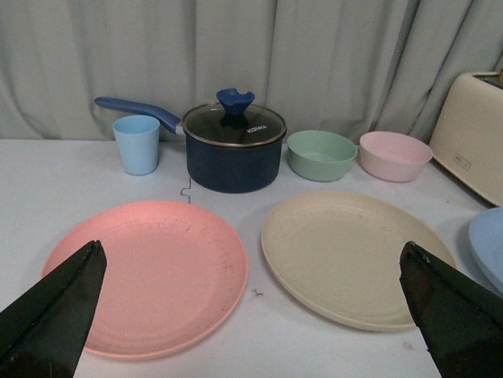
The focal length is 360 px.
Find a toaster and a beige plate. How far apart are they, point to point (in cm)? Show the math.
Toaster: pixel (465, 144), depth: about 58.9 cm
Beige plate: pixel (332, 243), depth: about 46.9 cm
Gap in the image plane: about 29.3 cm
Depth gap = 58.9 - 46.9 = 12.0 cm
Total distance = sqrt(gap in the image plane^2 + depth gap^2) = sqrt(29.3^2 + 12.0^2) = 31.7 cm
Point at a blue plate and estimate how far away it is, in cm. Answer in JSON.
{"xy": [486, 230], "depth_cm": 47.4}
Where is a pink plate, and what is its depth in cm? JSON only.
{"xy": [174, 280], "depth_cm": 41.4}
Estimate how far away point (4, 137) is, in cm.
70.9
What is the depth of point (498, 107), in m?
0.527
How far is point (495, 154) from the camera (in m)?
0.532
